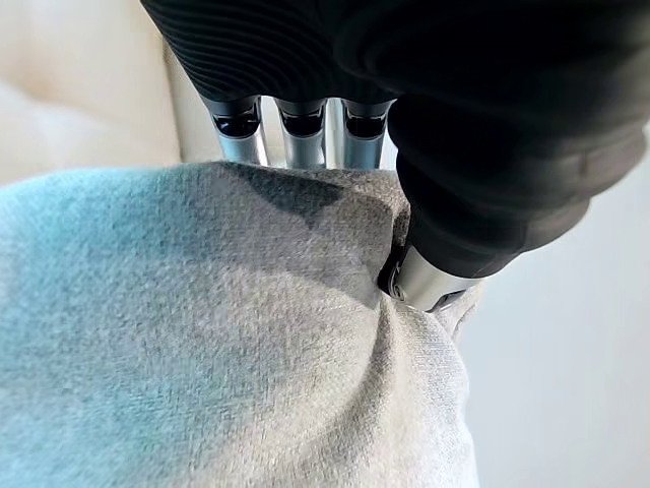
Q: What distance separates the point at (452, 425) from the point at (101, 456) in m? Roughly is fine.
A: 0.12 metres.
Q: What is the depth value of the point at (635, 77) in m? Roughly is fine.
A: 0.04 metres.
Q: Give me the direct distance from the point at (355, 276) to the point at (424, 169). Measure in m. Roughly is fine.
A: 0.04 metres.
Q: Find the distance between the point at (452, 425) and the camera. Measure in m. Roughly is fine.
A: 0.12 metres.
Q: which of the point at (179, 140) and the point at (336, 84) does the camera see from farther away
A: The point at (179, 140).
Q: camera to the point at (424, 169) distance pls
Measure in m. Roughly is fine.
A: 0.06 metres.
Q: Range to the point at (101, 456) in m? Roughly is fine.
A: 0.10 metres.
